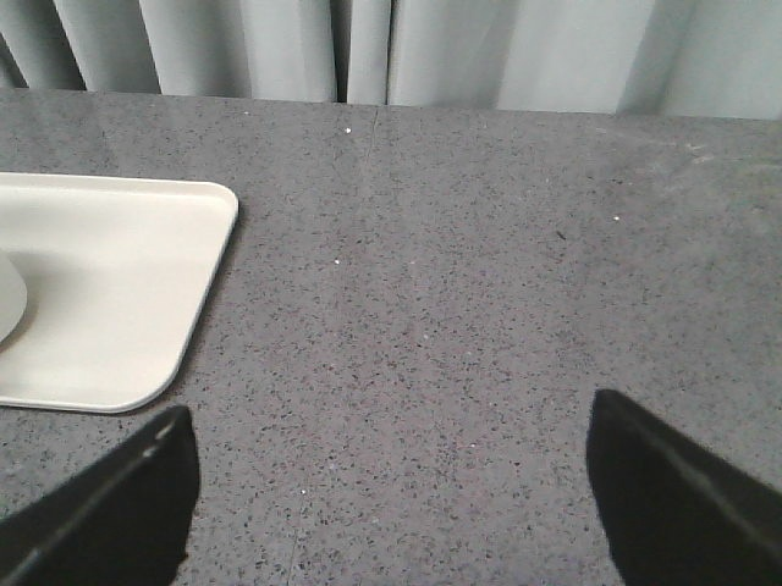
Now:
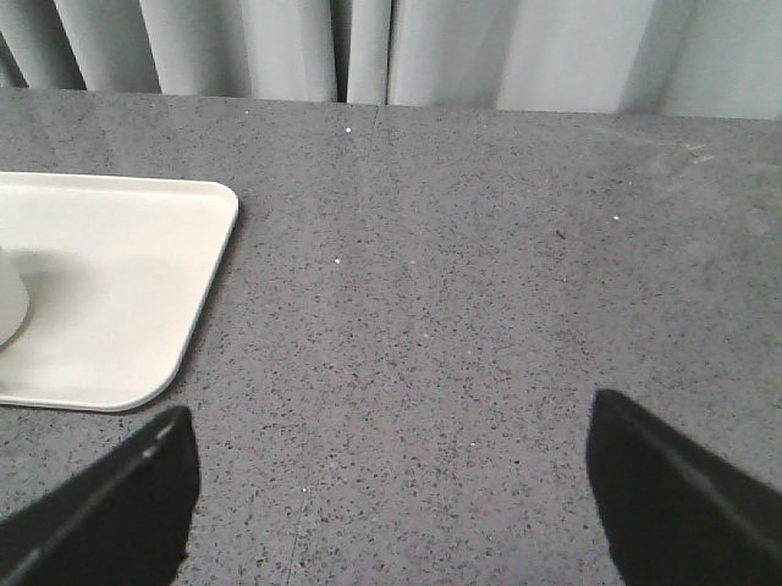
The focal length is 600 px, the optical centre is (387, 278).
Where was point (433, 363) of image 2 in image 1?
[433, 364]
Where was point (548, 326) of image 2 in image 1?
[548, 327]
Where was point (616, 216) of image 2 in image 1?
[617, 217]
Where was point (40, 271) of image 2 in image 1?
[40, 272]
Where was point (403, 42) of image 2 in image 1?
[403, 42]
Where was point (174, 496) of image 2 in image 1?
on the gripper
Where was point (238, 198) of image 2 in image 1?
[238, 199]
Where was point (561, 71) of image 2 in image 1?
[561, 71]
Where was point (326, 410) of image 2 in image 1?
[326, 412]
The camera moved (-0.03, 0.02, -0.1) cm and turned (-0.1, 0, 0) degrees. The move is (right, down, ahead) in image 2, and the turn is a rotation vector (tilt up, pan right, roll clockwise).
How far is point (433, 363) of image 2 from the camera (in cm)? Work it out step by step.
In image 1: (433, 364)
Lens distortion: small
Corrected for the turn = (433, 364) rotated by (0.1, 0, 0) degrees = (433, 363)
Parallax in x = 433 - 433 = 0 px, too small to triangulate
Estimated depth ≈ 39.9 cm
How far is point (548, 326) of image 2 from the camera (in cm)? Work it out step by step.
In image 1: (548, 327)
Lens distortion: small
Corrected for the turn = (548, 327) rotated by (0.1, 0, 0) degrees = (548, 326)
Parallax in x = 548 - 548 = 0 px, too small to triangulate
Estimated depth ≈ 42.1 cm
